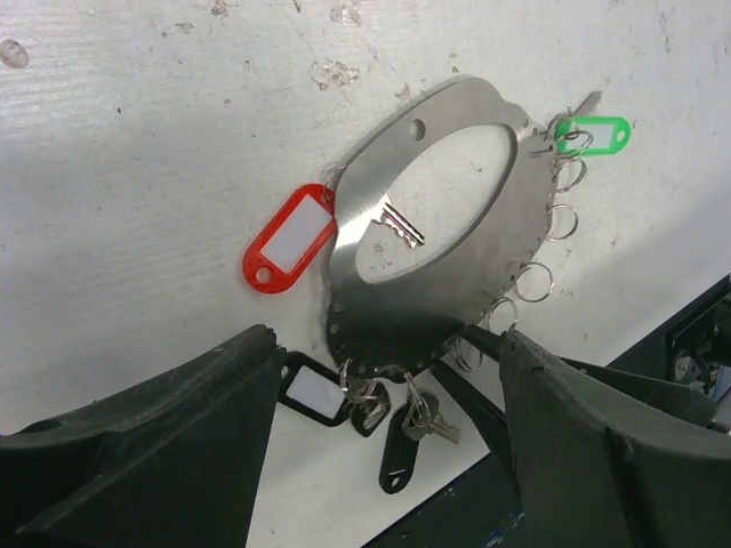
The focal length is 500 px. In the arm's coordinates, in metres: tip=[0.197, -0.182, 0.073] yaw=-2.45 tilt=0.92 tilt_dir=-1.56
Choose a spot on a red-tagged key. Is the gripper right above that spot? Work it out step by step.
Red-tagged key: pixel (294, 236)
Spot straight below the gripper: (287, 293)
Error right in the image ≈ 0.002 m
Error up in the image ≈ 0.023 m
Image right, in the arm's axes = (cos(yaw), sin(yaw)) = (cos(-2.45), sin(-2.45)) = (-0.770, -0.638)
Image up, in the arm's axes = (-sin(yaw), cos(yaw)) = (0.638, -0.770)
Move = error right × image right + error up × image up = 0.002 × (-0.770, -0.638) + 0.023 × (0.638, -0.770) = (0.013, -0.019) m
New position = tip + move = (0.197, -0.182) + (0.013, -0.019) = (0.210, -0.201) m
Length of the move = √(0.013² + (-0.019)²) = 0.023 m
Lined up (within 0.02 m)? 0.023 ≥ 0.02, so no
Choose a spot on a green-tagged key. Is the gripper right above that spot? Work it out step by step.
Green-tagged key: pixel (610, 130)
Spot straight below the gripper: (287, 293)
Error right in the image ≈ 0.226 m
Error up in the image ≈ 0.074 m
Image right, in the arm's axes = (cos(yaw), sin(yaw)) = (cos(-2.45), sin(-2.45)) = (-0.770, -0.638)
Image up, in the arm's axes = (-sin(yaw), cos(yaw)) = (0.638, -0.770)
Move = error right × image right + error up × image up = 0.226 × (-0.770, -0.638) + 0.074 × (0.638, -0.770) = (-0.127, -0.201) m
New position = tip + move = (0.197, -0.182) + (-0.127, -0.201) = (0.070, -0.383) m
Length of the move = √((-0.127)² + (-0.201)²) = 0.238 m
Lined up (within 0.02 m)? 0.238 ≥ 0.02, so no
